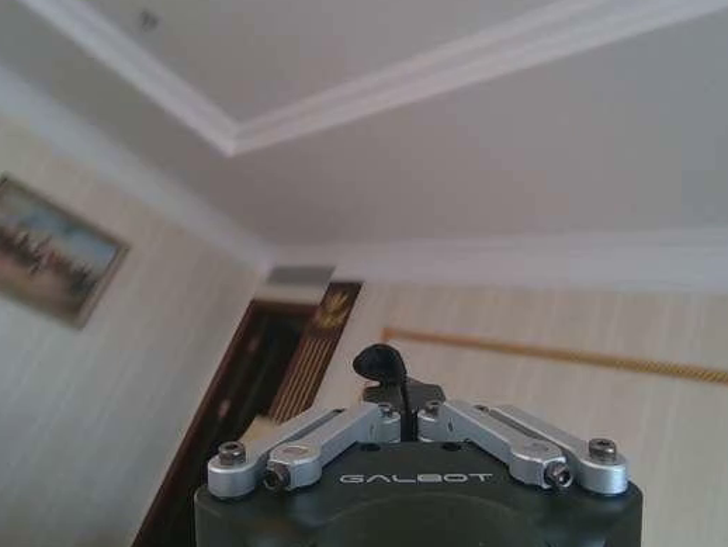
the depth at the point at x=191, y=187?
roughly 361.8 cm
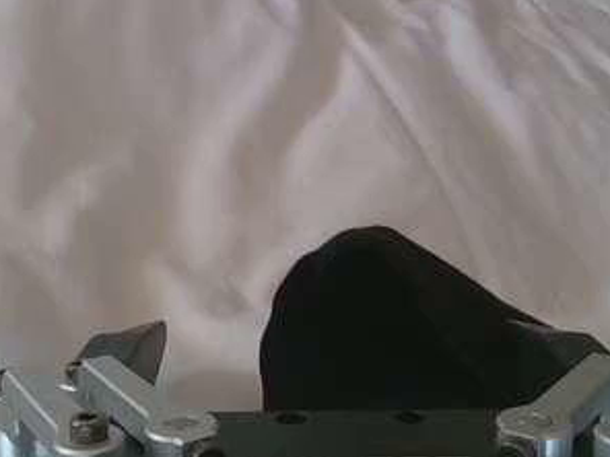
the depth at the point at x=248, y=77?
roughly 40.1 cm
